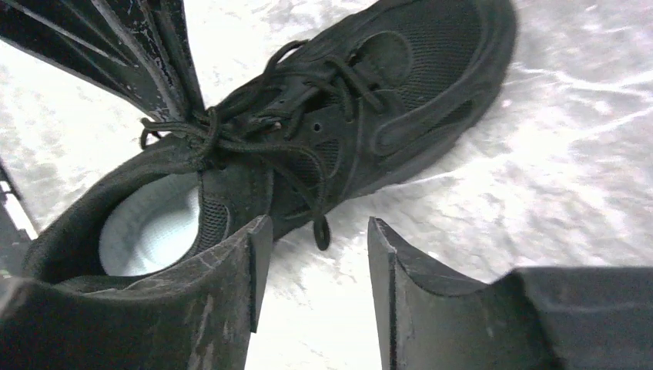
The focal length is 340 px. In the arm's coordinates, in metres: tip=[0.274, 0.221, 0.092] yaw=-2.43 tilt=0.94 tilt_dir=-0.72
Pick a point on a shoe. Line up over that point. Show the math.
Shoe: at (366, 96)
Spot straight below the gripper: (346, 217)
Gap right in the picture ≈ 0.020 m
Gap up in the picture ≈ 0.059 m
Picture right, in the arm's axes = (cos(yaw), sin(yaw)) = (cos(-2.43), sin(-2.43)) = (-0.757, -0.653)
Picture up, in the arm's axes = (-sin(yaw), cos(yaw)) = (0.653, -0.757)
Move = gap right × picture right + gap up × picture up = 0.020 × (-0.757, -0.653) + 0.059 × (0.653, -0.757) = (0.023, -0.058) m
New position = tip + move = (0.274, 0.221) + (0.023, -0.058) = (0.297, 0.163) m
Length of the move = √(0.023² + (-0.058)²) = 0.062 m
Lined up before moving (within 0.02 m)? 0.062 ≥ 0.02, so no
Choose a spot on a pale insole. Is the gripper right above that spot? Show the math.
Pale insole: at (148, 235)
Spot straight below the gripper: (346, 217)
Gap right in the picture ≈ -0.112 m
Gap up in the picture ≈ -0.010 m
Picture right, in the arm's axes = (cos(yaw), sin(yaw)) = (cos(-2.43), sin(-2.43)) = (-0.757, -0.653)
Picture up, in the arm's axes = (-sin(yaw), cos(yaw)) = (0.653, -0.757)
Move = gap right × picture right + gap up × picture up = -0.112 × (-0.757, -0.653) + (-0.010) × (0.653, -0.757) = (0.078, 0.081) m
New position = tip + move = (0.274, 0.221) + (0.078, 0.081) = (0.352, 0.302) m
Length of the move = √(0.078² + 0.081²) = 0.112 m
Lined up (within 0.02 m)? 0.112 ≥ 0.02, so no
